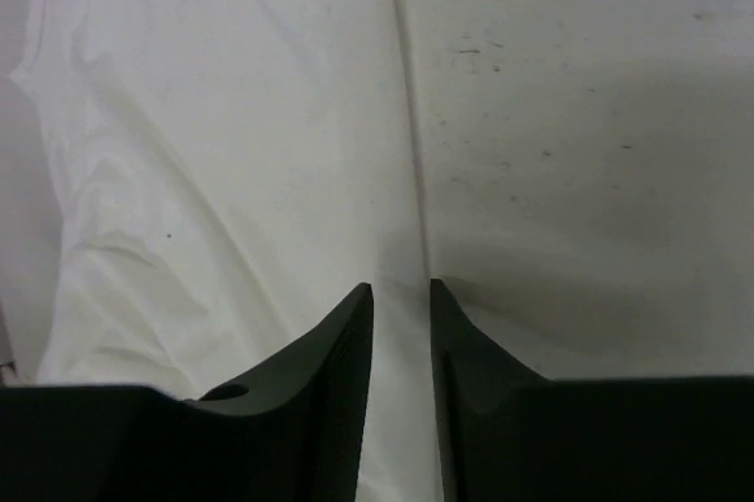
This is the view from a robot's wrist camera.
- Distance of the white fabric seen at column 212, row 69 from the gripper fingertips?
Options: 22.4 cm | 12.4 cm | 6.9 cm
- 12.4 cm
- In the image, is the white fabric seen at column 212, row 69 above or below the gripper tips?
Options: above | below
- above
